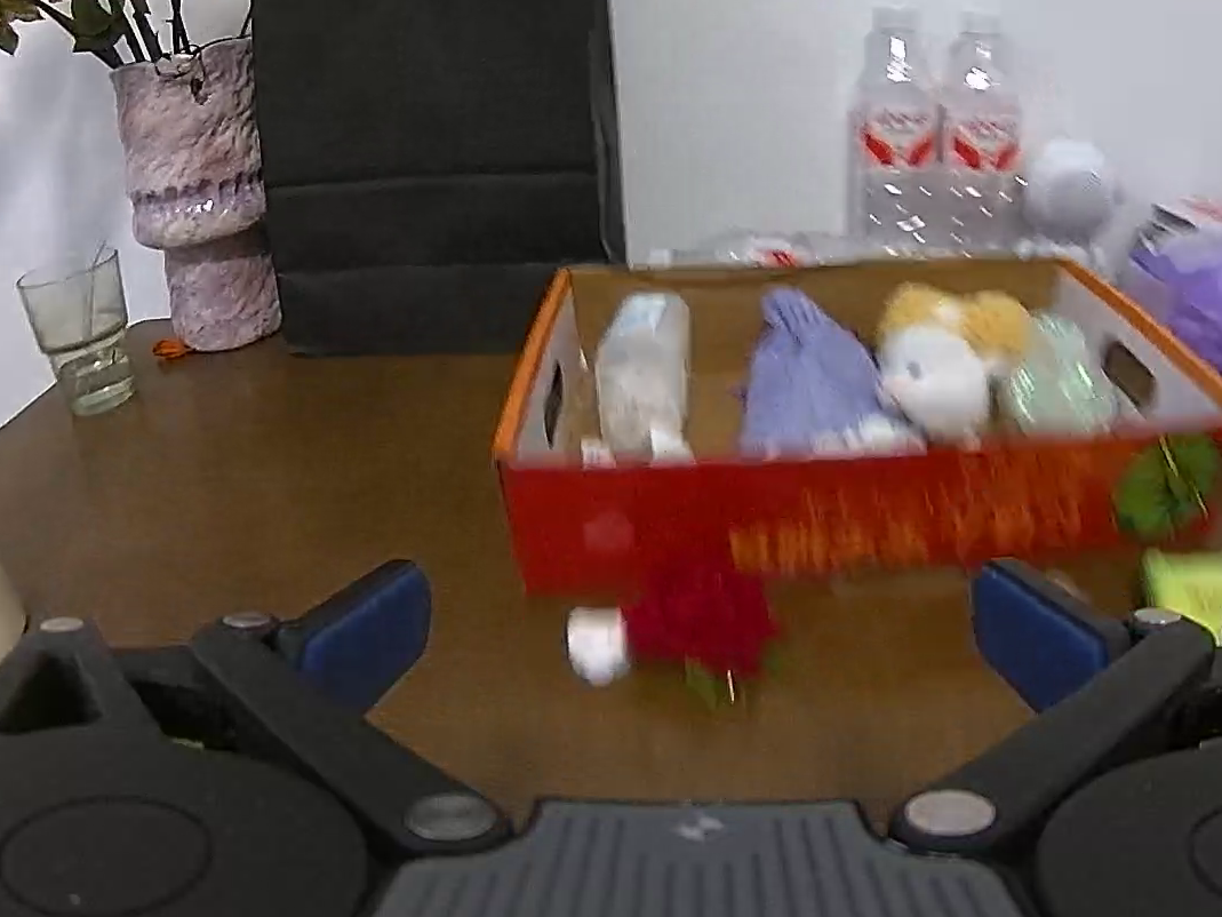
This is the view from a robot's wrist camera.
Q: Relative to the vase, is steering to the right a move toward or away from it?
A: Away from
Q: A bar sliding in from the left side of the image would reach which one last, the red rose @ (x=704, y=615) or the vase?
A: The red rose
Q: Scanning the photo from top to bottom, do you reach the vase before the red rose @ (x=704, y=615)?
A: Yes
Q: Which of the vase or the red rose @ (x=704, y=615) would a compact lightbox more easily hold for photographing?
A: The red rose
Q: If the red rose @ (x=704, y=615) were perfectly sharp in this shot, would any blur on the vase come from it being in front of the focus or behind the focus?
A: Behind the focus
